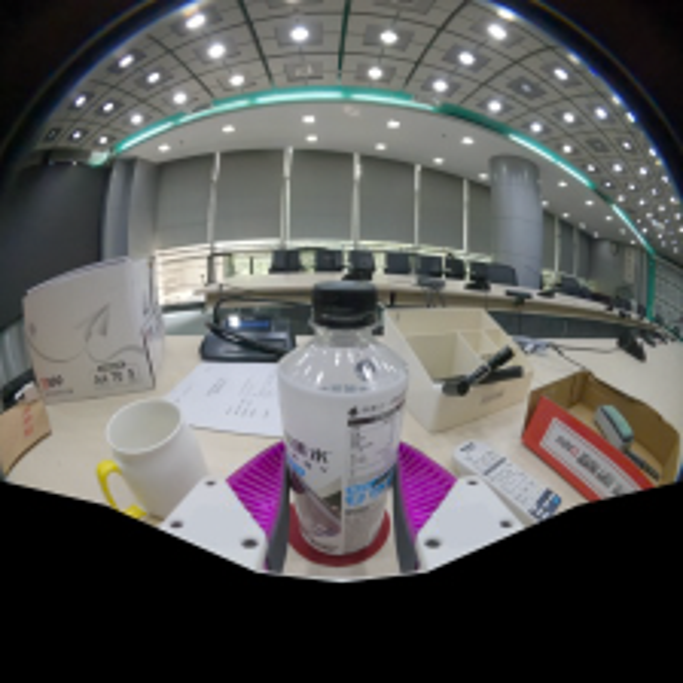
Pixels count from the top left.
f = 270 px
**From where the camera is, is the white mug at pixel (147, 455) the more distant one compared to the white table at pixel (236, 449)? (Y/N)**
N.

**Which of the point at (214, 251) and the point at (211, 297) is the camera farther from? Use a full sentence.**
Comparing the point at (211, 297) and the point at (214, 251), the more distant object is the point at (214, 251).

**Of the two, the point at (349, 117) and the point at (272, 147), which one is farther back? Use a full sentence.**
Of the point at (349, 117) and the point at (272, 147), the one with the larger depth is the point at (272, 147).

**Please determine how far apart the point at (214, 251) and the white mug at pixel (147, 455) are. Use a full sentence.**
The actual distance between the point at (214, 251) and the white mug at pixel (147, 455) is close to 5.04 m.

